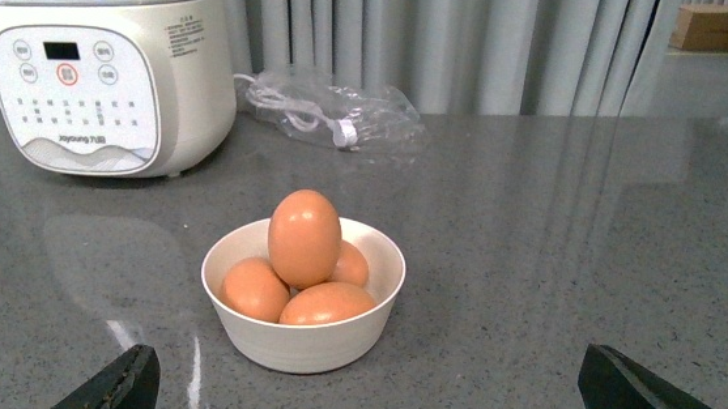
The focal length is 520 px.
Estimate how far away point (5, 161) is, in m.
0.579
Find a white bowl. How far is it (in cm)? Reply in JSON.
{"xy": [277, 346], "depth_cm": 27.5}
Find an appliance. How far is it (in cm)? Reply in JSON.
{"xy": [109, 52], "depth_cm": 42.9}
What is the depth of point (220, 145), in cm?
61.8
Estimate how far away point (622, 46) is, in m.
0.668
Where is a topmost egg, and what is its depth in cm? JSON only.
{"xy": [306, 233], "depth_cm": 28.8}
